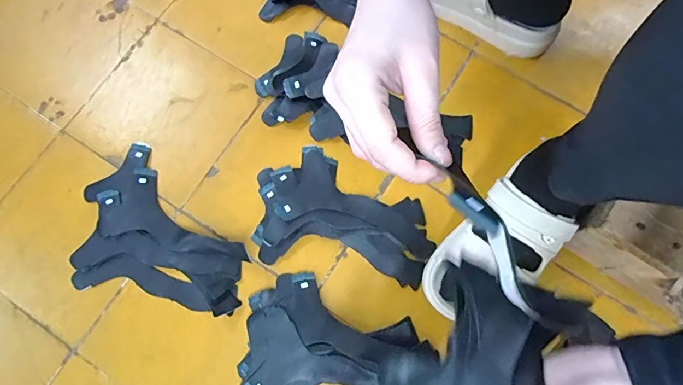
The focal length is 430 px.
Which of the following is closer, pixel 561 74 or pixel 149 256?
pixel 149 256

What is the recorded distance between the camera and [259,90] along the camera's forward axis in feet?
1.857

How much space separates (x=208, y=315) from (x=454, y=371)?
30.6 cm

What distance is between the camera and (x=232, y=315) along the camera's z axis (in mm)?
500

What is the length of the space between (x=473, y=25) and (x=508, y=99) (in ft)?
0.361

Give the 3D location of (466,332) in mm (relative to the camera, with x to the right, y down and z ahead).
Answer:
(94, 105, 322)

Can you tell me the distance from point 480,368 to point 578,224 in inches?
9.24

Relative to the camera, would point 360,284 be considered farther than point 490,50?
No

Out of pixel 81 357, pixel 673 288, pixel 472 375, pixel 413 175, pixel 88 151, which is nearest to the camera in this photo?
pixel 413 175

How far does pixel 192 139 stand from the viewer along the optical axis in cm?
55.3

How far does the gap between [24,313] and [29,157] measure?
19.7 cm

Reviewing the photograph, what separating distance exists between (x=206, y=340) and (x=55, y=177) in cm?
28.7

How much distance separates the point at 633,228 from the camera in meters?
0.422

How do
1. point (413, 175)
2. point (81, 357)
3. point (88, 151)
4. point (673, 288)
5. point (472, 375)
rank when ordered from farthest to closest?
1. point (88, 151)
2. point (81, 357)
3. point (673, 288)
4. point (472, 375)
5. point (413, 175)

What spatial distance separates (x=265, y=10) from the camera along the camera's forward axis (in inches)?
23.57

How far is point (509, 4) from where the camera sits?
532 millimetres

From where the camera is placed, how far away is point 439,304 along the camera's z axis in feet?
1.564

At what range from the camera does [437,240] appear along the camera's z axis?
522 mm

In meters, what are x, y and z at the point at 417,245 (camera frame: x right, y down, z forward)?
(0.092, 0.065, 0.521)

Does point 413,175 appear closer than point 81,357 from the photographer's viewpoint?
Yes

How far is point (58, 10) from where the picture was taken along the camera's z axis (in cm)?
60.2

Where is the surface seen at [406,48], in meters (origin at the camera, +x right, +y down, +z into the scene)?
(0.036, -0.080, 0.239)

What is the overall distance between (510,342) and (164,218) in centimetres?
40.9
